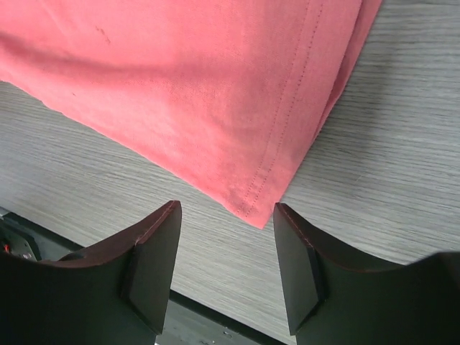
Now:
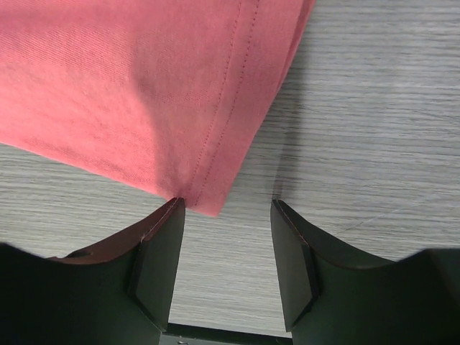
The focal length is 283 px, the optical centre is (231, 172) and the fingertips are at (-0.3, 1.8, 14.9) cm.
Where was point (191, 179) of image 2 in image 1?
[246, 194]
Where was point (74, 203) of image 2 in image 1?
[163, 196]
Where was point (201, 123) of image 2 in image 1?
[257, 151]
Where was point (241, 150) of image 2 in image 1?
[287, 177]
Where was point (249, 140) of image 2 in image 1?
[293, 170]
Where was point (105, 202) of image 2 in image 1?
[183, 200]
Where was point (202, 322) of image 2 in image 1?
[244, 319]
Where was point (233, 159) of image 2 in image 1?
[280, 183]
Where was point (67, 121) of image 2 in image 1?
[166, 137]
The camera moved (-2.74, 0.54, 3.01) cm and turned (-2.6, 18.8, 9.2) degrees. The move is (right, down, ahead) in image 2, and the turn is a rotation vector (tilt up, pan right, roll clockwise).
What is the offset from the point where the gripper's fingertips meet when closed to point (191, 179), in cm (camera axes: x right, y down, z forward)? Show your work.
Same point in image 1: (246, 194)
Lens distortion: small
Corrected for the turn = (246, 194) rotated by (2.6, -18.8, -9.2) degrees = (154, 187)
Disparity in x = 154 - 191 = -37 px
Pixels from centre = 154 - 231 = -77 px
Depth = (focal length * move right - pixels from centre * move ahead) / disparity = (283 * (-2.74) - (-77) * 3.01) / (-37) = (-775.42 - (-231.77)) / (-37) = -543.65 / (-37) = 14.7 cm
Right of the camera = (x - centre x) * depth / focal length = (191 - 231) * 14.7 / 283 = -2.1 cm
Down from the camera = (y - centre y) * depth / focal length = (179 - 172) * 14.7 / 283 = 0.4 cm
From the fingertips = (right, down, depth) - fingertips = (-2.1, 0.4, 14.7) - (-0.3, 1.8, 14.9) = (-1.8, -1.4, -0.2) cm
Between the fingers? maybe
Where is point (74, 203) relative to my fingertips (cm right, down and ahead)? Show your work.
Same point in image 1: (163, 196)
Lens distortion: small
Corrected for the turn = (163, 196) rotated by (2.6, -18.8, -9.2) degrees = (58, 206)
Disparity in x = 58 - 74 = -16 px
Pixels from centre = 58 - 231 = -173 px
Depth = (focal length * move right - pixels from centre * move ahead) / disparity = (283 * (-2.74) - (-173) * 3.01) / (-16) = (-775.42 - (-520.73)) / (-16) = -254.69 / (-16) = 15.9 cm
Right of the camera = (x - centre x) * depth / focal length = (74 - 231) * 15.9 / 283 = -8.8 cm
Down from the camera = (y - centre y) * depth / focal length = (203 - 172) * 15.9 / 283 = 1.7 cm
From the fingertips = (right, down, depth) - fingertips = (-8.8, 1.7, 15.9) - (-0.3, 1.8, 14.9) = (-8.5, -0.1, 1.0) cm
Between the fingers? no
